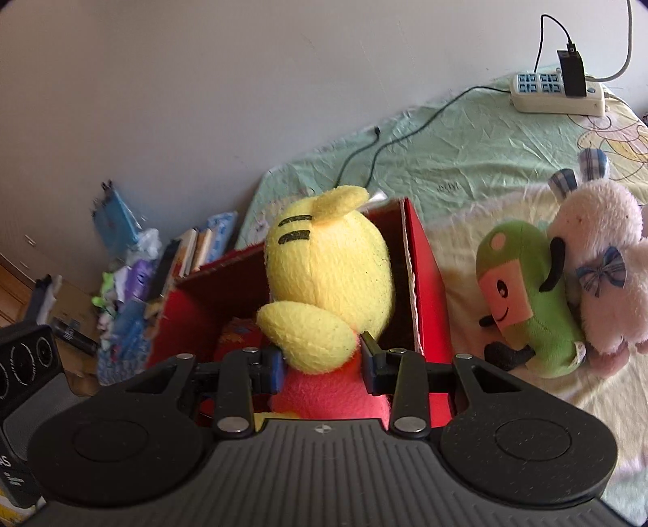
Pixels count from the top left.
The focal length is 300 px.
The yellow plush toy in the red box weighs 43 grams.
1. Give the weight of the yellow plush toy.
43 grams
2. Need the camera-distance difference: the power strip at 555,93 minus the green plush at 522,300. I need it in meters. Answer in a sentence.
The power strip at 555,93 is more remote from the camera than the green plush at 522,300 by 0.120 meters.
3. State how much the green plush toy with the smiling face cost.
The photo doesn't show a price, so I can't tell what the green plush toy cost.
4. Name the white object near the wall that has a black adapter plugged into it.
a power strip
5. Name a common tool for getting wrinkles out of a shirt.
a clothes iron
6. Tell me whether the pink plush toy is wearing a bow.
yes, it is
